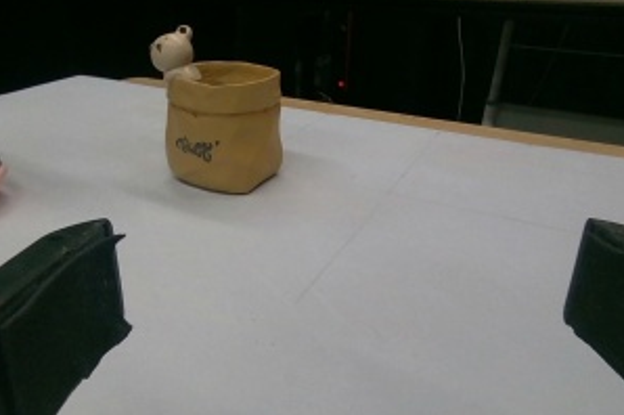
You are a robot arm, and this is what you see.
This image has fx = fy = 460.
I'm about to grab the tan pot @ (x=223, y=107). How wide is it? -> My estimate is 76 millimetres.
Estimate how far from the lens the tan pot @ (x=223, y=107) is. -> It's about 291 millimetres away.
